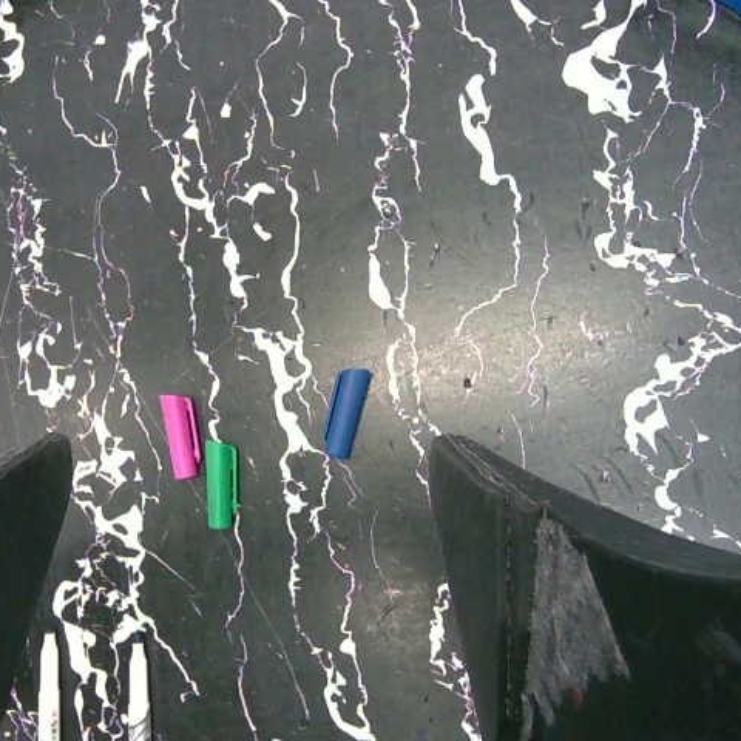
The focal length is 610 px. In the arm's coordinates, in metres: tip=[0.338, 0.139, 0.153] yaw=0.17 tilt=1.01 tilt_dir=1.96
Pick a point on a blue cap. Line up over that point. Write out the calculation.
Blue cap: pixel (351, 386)
Going straight down, the gripper lands at: (348, 438)
Gap right in the picture: about 0.002 m
Gap up in the picture: about 0.023 m
Picture right, in the arm's axes = (cos(yaw), sin(yaw)) = (cos(0.17), sin(0.17)) = (0.986, 0.169)
Picture up, in the arm's axes = (-sin(yaw), cos(yaw)) = (-0.169, 0.986)
Move = gap right * picture right + gap up * picture up = 0.002 * (0.986, 0.169) + 0.023 * (-0.169, 0.986) = (-0.002, 0.023) m
Target = tip + move = (0.338, 0.139) + (-0.002, 0.023) = (0.336, 0.162) m
Length of the move = sqrt((-0.002)^2 + 0.023^2) = 0.023 m
Already lined up (within 0.02 m)? 0.023 >= 0.02, so no
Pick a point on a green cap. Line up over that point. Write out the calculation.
Green cap: pixel (221, 456)
Going straight down, the gripper lands at: (348, 438)
Gap right in the picture: about -0.060 m
Gap up in the picture: about -0.009 m
Picture right, in the arm's axes = (cos(yaw), sin(yaw)) = (cos(0.17), sin(0.17)) = (0.986, 0.169)
Picture up, in the arm's axes = (-sin(yaw), cos(yaw)) = (-0.169, 0.986)
Move = gap right * picture right + gap up * picture up = -0.060 * (0.986, 0.169) + (-0.009) * (-0.169, 0.986) = (-0.058, -0.019) m
Target = tip + move = (0.338, 0.139) + (-0.058, -0.019) = (0.280, 0.120) m
Length of the move = sqrt((-0.058)^2 + (-0.019)^2) = 0.061 m
Already lined up (within 0.02 m)? 0.061 >= 0.02, so no
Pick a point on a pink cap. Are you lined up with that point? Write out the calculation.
Pink cap: pixel (176, 408)
Going straight down, the gripper lands at: (348, 438)
Gap right in the picture: about -0.084 m
Gap up in the picture: about 0.014 m
Picture right, in the arm's axes = (cos(yaw), sin(yaw)) = (cos(0.17), sin(0.17)) = (0.986, 0.169)
Picture up, in the arm's axes = (-sin(yaw), cos(yaw)) = (-0.169, 0.986)
Move = gap right * picture right + gap up * picture up = -0.084 * (0.986, 0.169) + 0.014 * (-0.169, 0.986) = (-0.085, 0.000) m
Target = tip + move = (0.338, 0.139) + (-0.085, 0.000) = (0.253, 0.139) m
Length of the move = sqrt((-0.085)^2 + 0.000^2) = 0.085 m
Lined up (within 0.02 m)? 0.085 >= 0.02, so no
